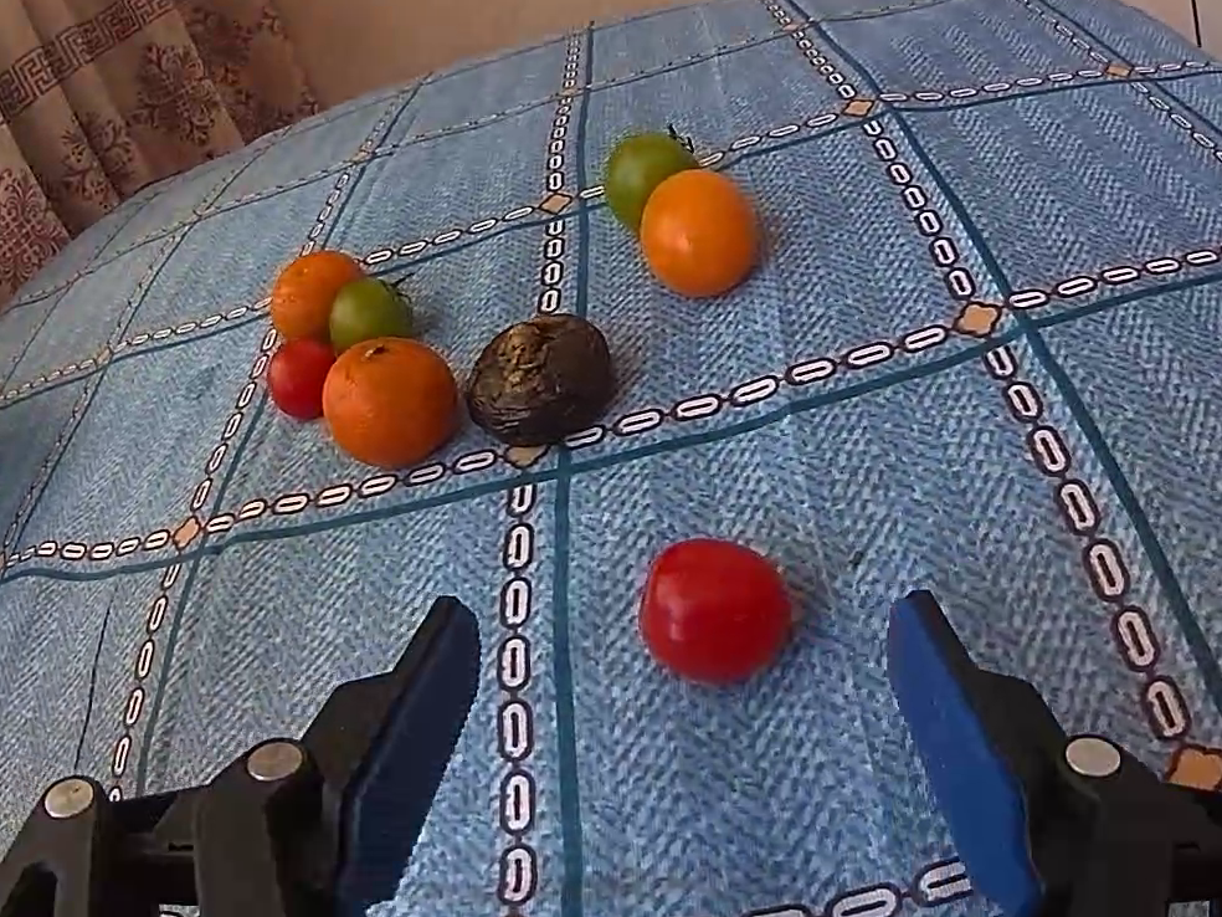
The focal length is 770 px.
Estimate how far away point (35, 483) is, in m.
0.252
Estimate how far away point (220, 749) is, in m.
0.154
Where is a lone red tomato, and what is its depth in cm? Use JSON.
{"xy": [717, 611], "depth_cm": 13.6}
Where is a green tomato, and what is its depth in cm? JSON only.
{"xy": [645, 177], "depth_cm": 24.7}
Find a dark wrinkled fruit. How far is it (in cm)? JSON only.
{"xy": [543, 379], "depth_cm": 19.4}
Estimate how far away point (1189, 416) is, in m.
0.152
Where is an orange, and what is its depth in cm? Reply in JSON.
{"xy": [390, 400], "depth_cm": 19.6}
